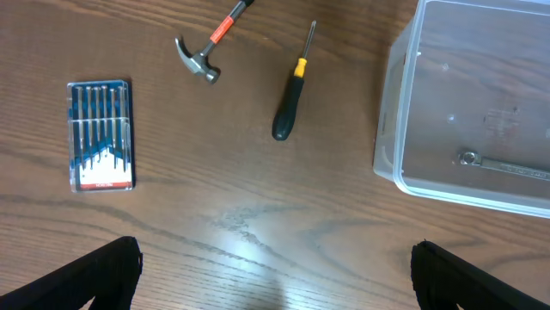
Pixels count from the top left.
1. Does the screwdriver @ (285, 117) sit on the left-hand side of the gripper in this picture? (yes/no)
No.
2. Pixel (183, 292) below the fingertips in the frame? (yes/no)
Yes.
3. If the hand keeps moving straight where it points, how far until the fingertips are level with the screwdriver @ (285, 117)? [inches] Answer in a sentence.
The forward offset of the screwdriver @ (285, 117) from the gripper's fingertips along the approach axis is 9.5 inches.
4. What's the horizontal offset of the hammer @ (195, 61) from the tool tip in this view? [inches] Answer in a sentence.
Measured sideways from the fingers, the position of the hammer @ (195, 61) is 3.9 inches left.
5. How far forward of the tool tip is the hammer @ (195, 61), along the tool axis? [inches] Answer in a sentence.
To be level with the hammer @ (195, 61), the gripper must still advance 10.9 inches.
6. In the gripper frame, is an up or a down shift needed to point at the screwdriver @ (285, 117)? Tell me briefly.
Move down.
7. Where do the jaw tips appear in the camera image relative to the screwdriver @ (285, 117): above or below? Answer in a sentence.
The jaw tips appear below the screwdriver @ (285, 117) in the camera image.
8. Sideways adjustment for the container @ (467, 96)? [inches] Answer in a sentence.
Lining my fingers up with the container @ (467, 96) takes a sideways move of 9.0 inches right.
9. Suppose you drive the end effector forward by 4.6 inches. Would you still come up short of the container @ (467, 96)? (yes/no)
Yes.
